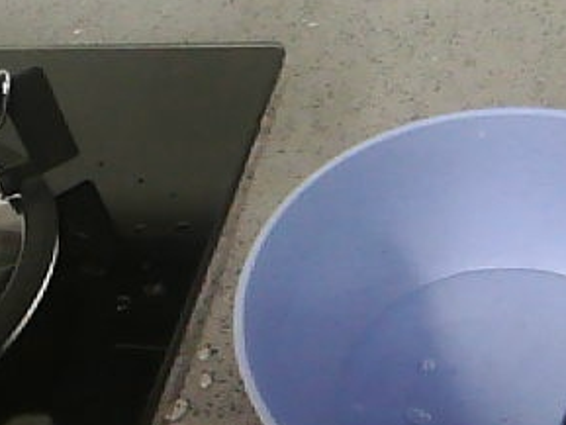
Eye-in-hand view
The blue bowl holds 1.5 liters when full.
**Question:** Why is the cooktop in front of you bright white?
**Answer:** It isn't white; it's black.

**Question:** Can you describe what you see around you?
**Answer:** I see a speckled grey-beige countertop with a glossy black cooktop set into it on the left. Part of a round pan or pot with a dark handle is at the left edge, and an empty blue bowl sits on the right. There are a few drops of water on the surfaces.

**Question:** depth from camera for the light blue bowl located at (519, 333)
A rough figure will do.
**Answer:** 32 cm

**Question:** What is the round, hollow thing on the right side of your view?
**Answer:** It is a bowl.

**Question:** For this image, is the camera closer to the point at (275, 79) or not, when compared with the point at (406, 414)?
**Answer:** no

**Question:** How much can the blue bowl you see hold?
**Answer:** 1.5 liters

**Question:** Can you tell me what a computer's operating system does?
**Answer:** It manages the computer's hardware and lets other programs run on it.

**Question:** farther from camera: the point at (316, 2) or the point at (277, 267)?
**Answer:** the point at (316, 2)

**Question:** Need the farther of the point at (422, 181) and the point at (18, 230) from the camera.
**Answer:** the point at (18, 230)

